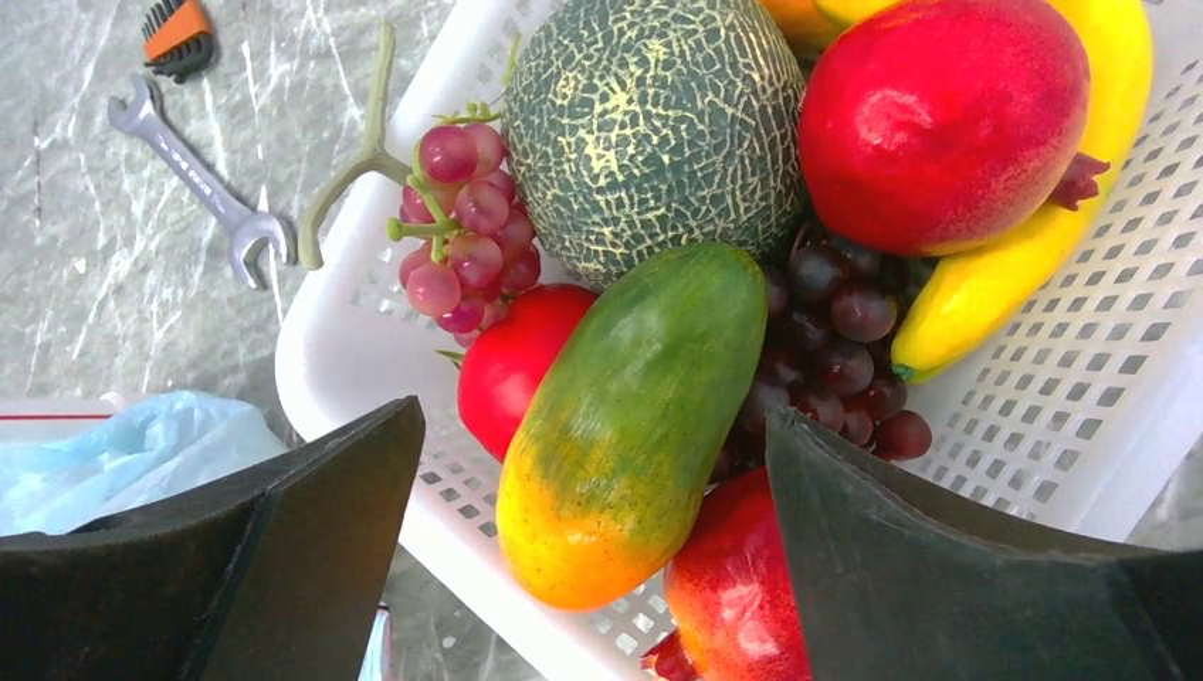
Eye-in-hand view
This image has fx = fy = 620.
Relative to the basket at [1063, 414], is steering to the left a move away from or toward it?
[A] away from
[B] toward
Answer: [A] away from
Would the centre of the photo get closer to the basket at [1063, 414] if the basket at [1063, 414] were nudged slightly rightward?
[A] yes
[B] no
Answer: [B] no
